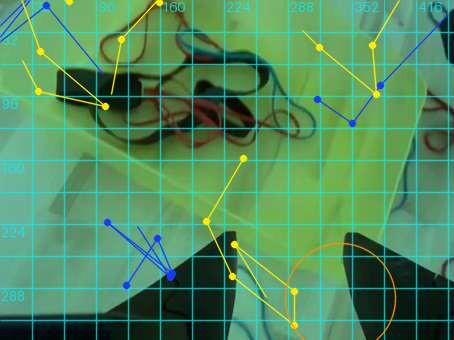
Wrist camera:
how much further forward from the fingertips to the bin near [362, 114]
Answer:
About 9.3 inches.
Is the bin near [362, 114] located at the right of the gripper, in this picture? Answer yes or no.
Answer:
Yes.
